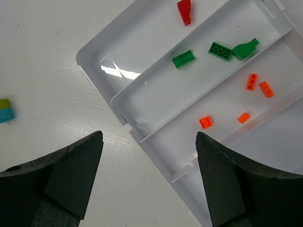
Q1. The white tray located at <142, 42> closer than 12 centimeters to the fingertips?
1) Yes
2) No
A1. 2)

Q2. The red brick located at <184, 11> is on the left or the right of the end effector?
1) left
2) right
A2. 2)

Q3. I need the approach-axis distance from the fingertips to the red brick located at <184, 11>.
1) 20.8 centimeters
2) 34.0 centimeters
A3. 1)

